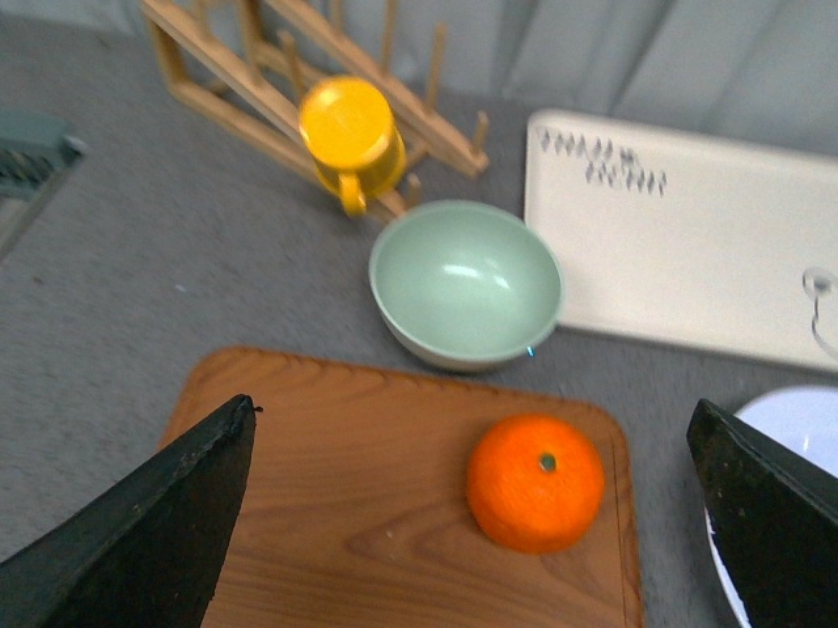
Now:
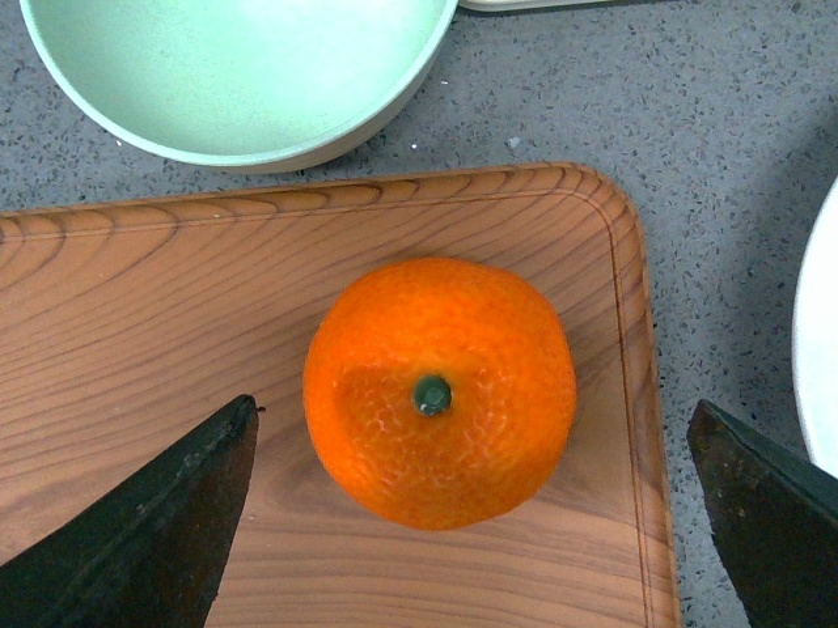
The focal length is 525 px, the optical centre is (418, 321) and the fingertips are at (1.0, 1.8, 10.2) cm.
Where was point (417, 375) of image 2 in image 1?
[541, 452]
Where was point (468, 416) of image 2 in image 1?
[562, 473]
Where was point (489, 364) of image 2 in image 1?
[573, 455]
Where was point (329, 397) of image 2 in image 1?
[496, 458]
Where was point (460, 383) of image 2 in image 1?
[560, 460]
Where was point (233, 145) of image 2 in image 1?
[431, 341]
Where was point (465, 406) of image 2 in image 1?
[561, 469]
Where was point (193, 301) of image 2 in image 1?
[386, 421]
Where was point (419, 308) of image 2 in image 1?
[542, 427]
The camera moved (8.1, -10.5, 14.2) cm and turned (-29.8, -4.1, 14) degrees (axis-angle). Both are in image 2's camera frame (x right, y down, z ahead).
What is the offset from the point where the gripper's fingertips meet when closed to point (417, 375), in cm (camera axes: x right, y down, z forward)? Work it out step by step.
In image 1: (541, 452)
Lens distortion: small
Without the rotation = (541, 452) rotated by (29.8, 4.1, -14) degrees = (580, 134)
Parallax in y = 134 - 375 = -241 px
Pixels from centre = 134 - 321 = -187 px
Depth = (focal length * move down - pixels from centre * move ahead) / parallax = (525 * (-10.5) - (-187) * 14.2) / (-241) = (-5512.5 - (-2655.4)) / (-241) = -2857.1 / (-241) = 11.9 cm
Right of the camera = (x - centre x) * depth / focal length = (417 - 418) * 11.9 / 525 = 0.0 cm
Down from the camera = (y - centre y) * depth / focal length = (375 - 321) * 11.9 / 525 = 1.2 cm
Offset = (right, down, depth) - fingertips = (0.0, 1.2, 11.9) - (1.0, 1.8, 10.2) = (-1.0, -0.6, 1.7) cm
Between the fingers? no
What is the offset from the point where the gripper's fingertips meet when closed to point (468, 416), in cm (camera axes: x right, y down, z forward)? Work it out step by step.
In image 1: (562, 473)
Lens distortion: small
Without the rotation = (562, 473) rotated by (29.8, 4.1, -14) degrees = (604, 150)
Parallax in y = 150 - 416 = -266 px
Pixels from centre = 150 - 321 = -171 px
Depth = (focal length * move down - pixels from centre * move ahead) / parallax = (525 * (-10.5) - (-171) * 14.2) / (-266) = (-5512.5 - (-2428.2)) / (-266) = -3084.3 / (-266) = 11.6 cm
Right of the camera = (x - centre x) * depth / focal length = (468 - 418) * 11.6 / 525 = 1.1 cm
Down from the camera = (y - centre y) * depth / focal length = (416 - 321) * 11.6 / 525 = 2.1 cm
Offset = (right, down, depth) - fingertips = (1.1, 2.1, 11.6) - (1.0, 1.8, 10.2) = (0.1, 0.3, 1.4) cm
Between the fingers? maybe
